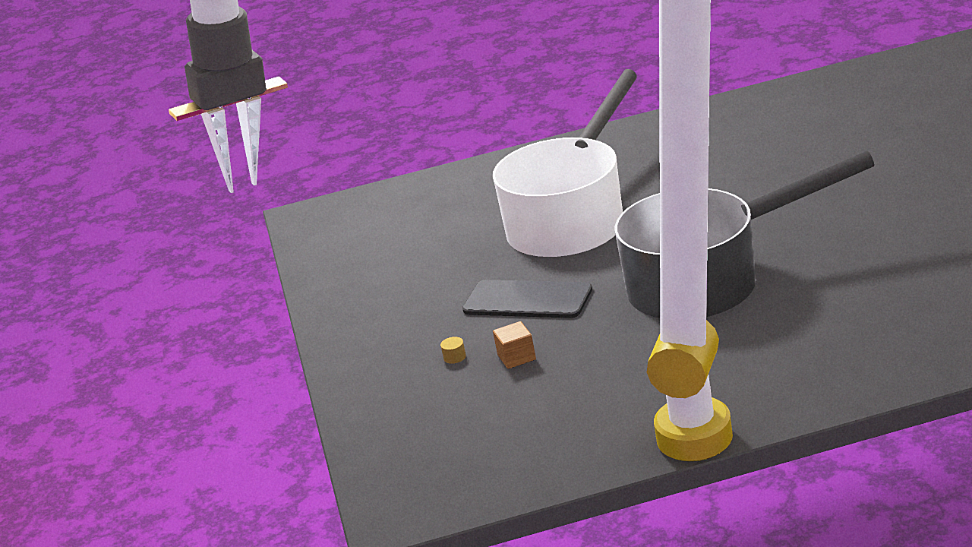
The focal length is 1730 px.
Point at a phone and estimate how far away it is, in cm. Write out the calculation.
Pixel: (528, 298)
Edge pixels: (469, 297), (586, 300)
Span in pixels = √((586 − 469)² + (300 − 297)²) = 117 px
Real span ≈ 16.0 cm
Distance from the camera = focal length × real span ÷ span in pixels = 1730 × 16.0 ÷ 117 = 236.6 cm
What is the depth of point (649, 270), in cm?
212.1
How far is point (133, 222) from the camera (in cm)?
448.4
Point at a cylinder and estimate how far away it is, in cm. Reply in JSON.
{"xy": [452, 350], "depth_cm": 213.7}
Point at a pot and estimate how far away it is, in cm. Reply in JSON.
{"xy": [558, 172], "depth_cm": 245.2}
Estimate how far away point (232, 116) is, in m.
4.981
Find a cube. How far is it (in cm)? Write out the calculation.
Pixel: (514, 345)
Edge pixels: (507, 325), (520, 364)
Span in pixels = √((520 − 507)² + (364 − 325)²) = 41 px
Real span ≈ 5.0 cm
Distance from the camera = focal length × real span ÷ span in pixels = 1730 × 5.0 ÷ 41 = 211.0 cm
